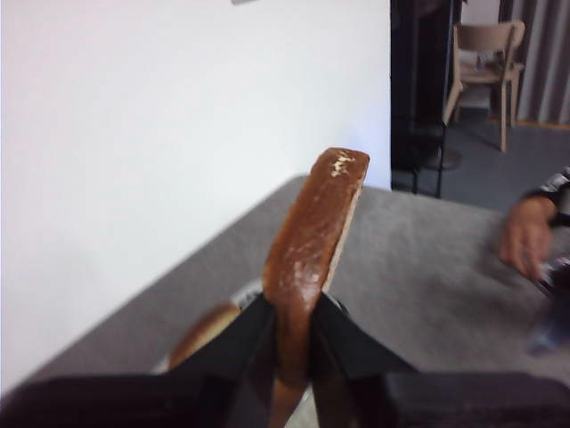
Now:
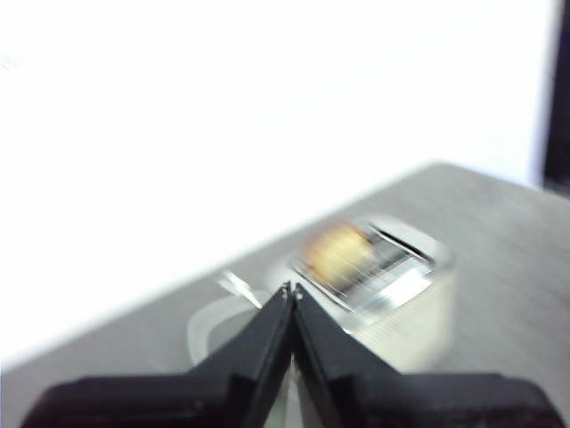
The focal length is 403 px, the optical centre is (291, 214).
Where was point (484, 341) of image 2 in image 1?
hidden
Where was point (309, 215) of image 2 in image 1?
[172, 264]
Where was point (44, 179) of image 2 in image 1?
out of view
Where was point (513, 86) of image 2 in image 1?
[359, 87]
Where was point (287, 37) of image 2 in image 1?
[96, 51]
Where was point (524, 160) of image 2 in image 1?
[377, 156]
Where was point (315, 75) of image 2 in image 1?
[147, 96]
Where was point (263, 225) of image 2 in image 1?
[111, 293]
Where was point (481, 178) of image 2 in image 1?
hidden
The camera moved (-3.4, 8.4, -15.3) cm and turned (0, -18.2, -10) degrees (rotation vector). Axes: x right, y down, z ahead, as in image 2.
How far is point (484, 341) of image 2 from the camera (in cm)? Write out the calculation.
In image 1: hidden, so can't triangulate
Estimated depth ≈ 65.8 cm
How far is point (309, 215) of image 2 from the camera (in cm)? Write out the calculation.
In image 1: (172, 264)
Lens distortion: small
Without the rotation = (172, 264) rotated by (0, 18.2, 10) degrees = (296, 252)
Disparity in y = 252 - 215 = 37 px
Pixels from centre = 252 - 214 = 38 px
Depth = (focal length × move down - pixels from centre × move ahead) / disparity = (403 × 8.4 - 38 × (-15.3)) / 37 = (3385.2 - (-581.4)) / 37 = 3966.6 / 37 = 107.2 cm
